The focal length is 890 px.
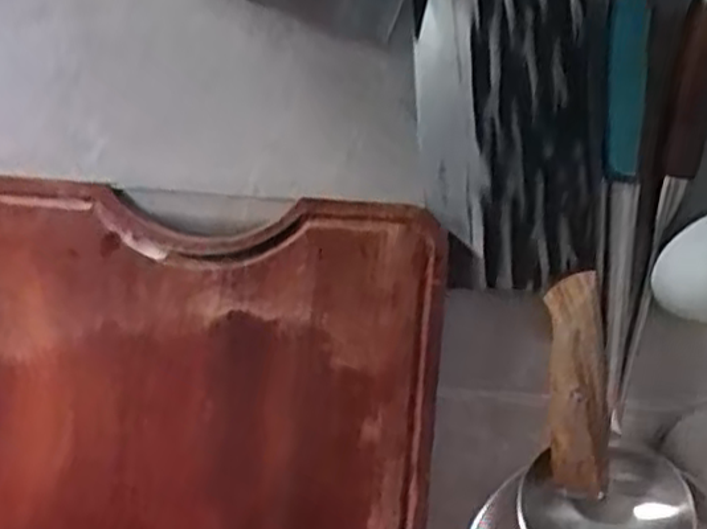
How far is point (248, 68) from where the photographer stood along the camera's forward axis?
47.5cm

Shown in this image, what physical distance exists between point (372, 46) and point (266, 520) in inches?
10.25

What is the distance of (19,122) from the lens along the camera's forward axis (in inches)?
19.17

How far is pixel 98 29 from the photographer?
480mm

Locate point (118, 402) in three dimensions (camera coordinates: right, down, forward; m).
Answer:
(-0.127, 0.075, 0.480)

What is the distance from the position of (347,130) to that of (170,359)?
156 millimetres

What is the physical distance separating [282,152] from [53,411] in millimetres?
188

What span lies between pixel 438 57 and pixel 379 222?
97 mm

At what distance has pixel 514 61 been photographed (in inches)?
18.88

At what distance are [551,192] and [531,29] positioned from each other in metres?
0.085

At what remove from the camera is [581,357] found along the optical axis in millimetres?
480

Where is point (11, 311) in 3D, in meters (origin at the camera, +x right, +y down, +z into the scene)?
(-0.185, 0.026, 0.482)

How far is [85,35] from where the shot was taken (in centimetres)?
48.1

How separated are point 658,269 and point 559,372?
79mm

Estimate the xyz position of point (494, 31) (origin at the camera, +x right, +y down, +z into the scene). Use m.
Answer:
(0.073, -0.121, 0.465)

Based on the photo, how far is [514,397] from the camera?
0.518 metres

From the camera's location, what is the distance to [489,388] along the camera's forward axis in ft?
1.695

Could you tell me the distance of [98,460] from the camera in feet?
1.576
